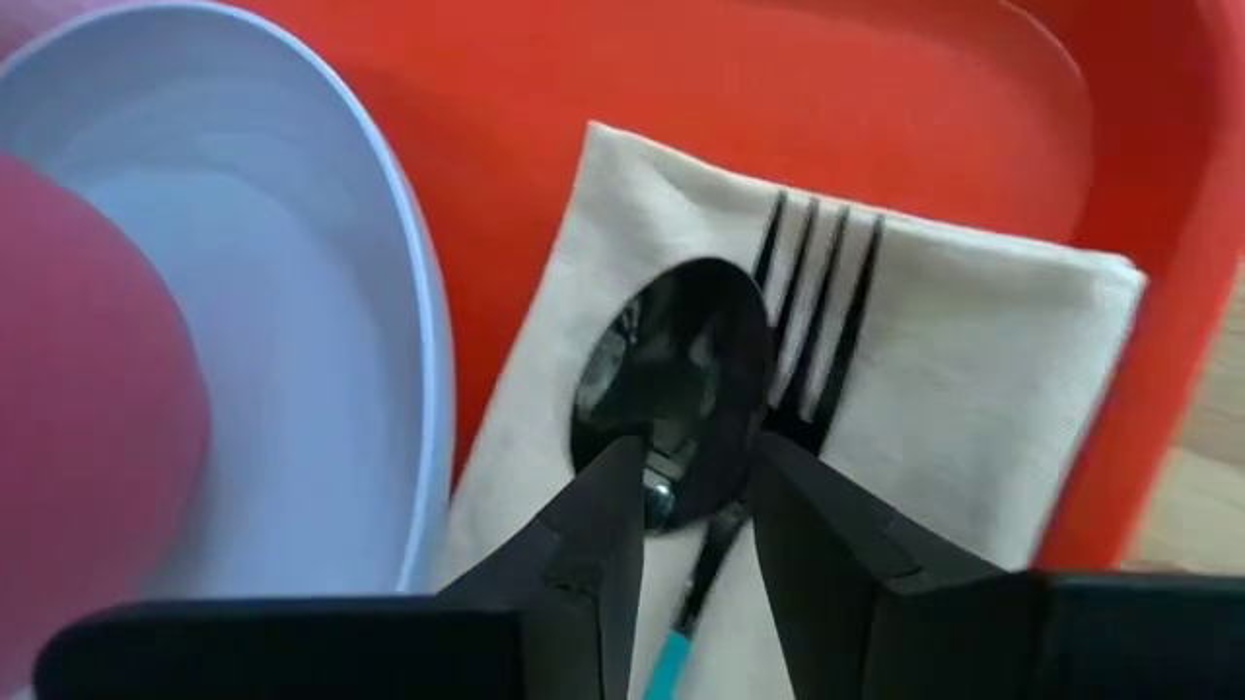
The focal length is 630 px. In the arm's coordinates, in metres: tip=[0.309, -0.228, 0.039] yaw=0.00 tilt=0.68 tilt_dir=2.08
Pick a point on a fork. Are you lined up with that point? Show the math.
Fork: at (806, 428)
Where the gripper would land, going straight down: (734, 467)
Gap right in the picture ~ 0.015 m
Gap up in the picture ~ 0.008 m
Picture right, in the arm's axes = (cos(yaw), sin(yaw)) = (cos(0.00), sin(0.00)) = (1.000, 0.000)
Picture up, in the arm's axes = (-sin(yaw), cos(yaw)) = (0.000, 1.000)
Move = gap right * picture right + gap up * picture up = 0.015 * (1.000, 0.000) + 0.008 * (0.000, 1.000) = (0.015, 0.008) m
Target = tip + move = (0.309, -0.228) + (0.015, 0.008) = (0.324, -0.220) m
Length of the move = sqrt(0.015**2 + 0.008**2) = 0.017 m
Lined up (within 0.02 m)? 0.017 < 0.02, so yes
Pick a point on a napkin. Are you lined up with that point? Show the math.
Napkin: at (1000, 310)
Where the gripper would land, going straight down: (734, 467)
Gap right in the picture ~ 0.053 m
Gap up in the picture ~ 0.029 m
Picture right, in the arm's axes = (cos(yaw), sin(yaw)) = (cos(0.00), sin(0.00)) = (1.000, 0.000)
Picture up, in the arm's axes = (-sin(yaw), cos(yaw)) = (0.000, 1.000)
Move = gap right * picture right + gap up * picture up = 0.053 * (1.000, 0.000) + 0.029 * (0.000, 1.000) = (0.053, 0.029) m
Target = tip + move = (0.309, -0.228) + (0.053, 0.029) = (0.362, -0.199) m
Length of the move = sqrt(0.053**2 + 0.029**2) = 0.060 m
Lined up (within 0.02 m)? 0.060 >= 0.02, so no
